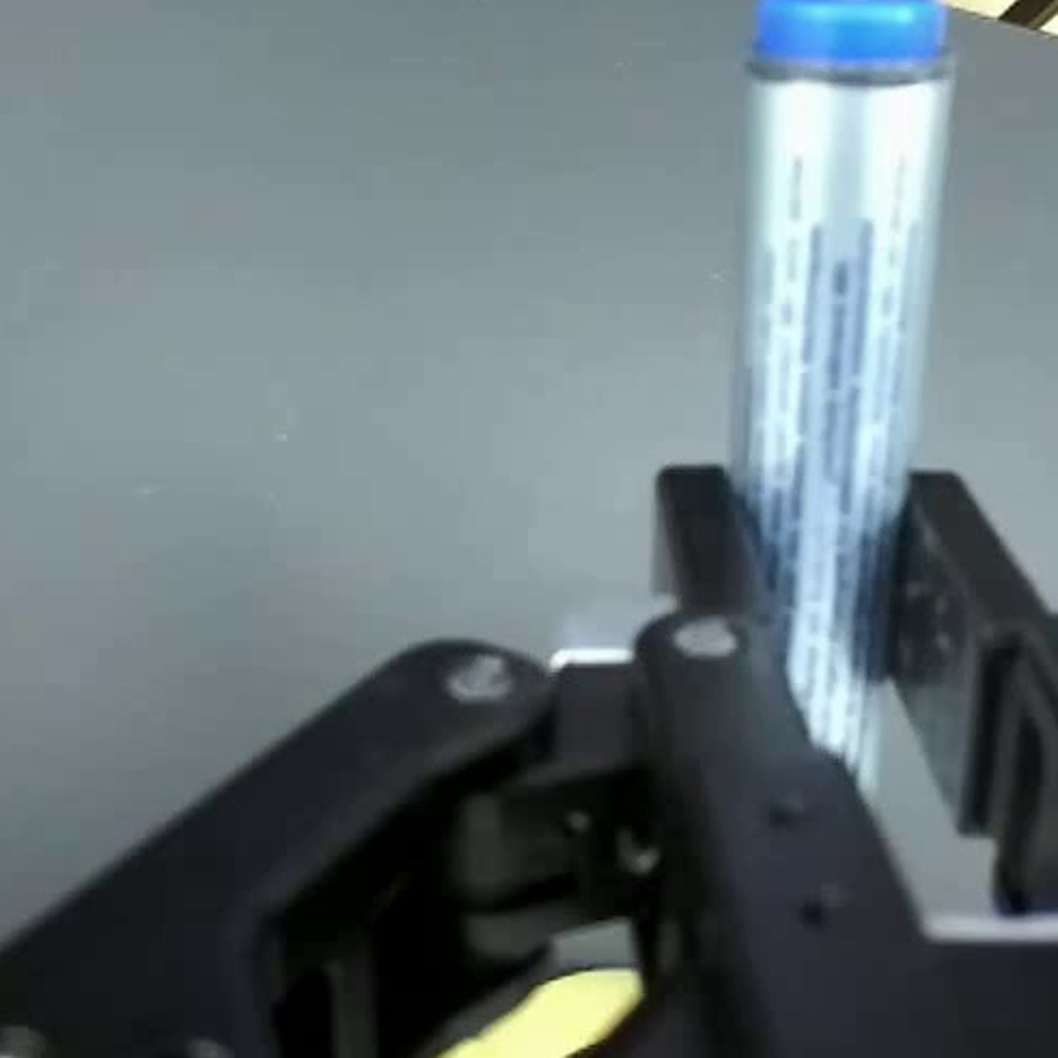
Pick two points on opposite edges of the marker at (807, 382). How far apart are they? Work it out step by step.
True size ≈ 1.8 cm
Edge pixels: (738, 379), (918, 388)
Size in the image = √((918 − 738)² + (388 − 379)²) = 180 px
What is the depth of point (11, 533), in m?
0.38
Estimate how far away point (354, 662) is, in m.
0.39
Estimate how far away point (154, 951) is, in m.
0.09
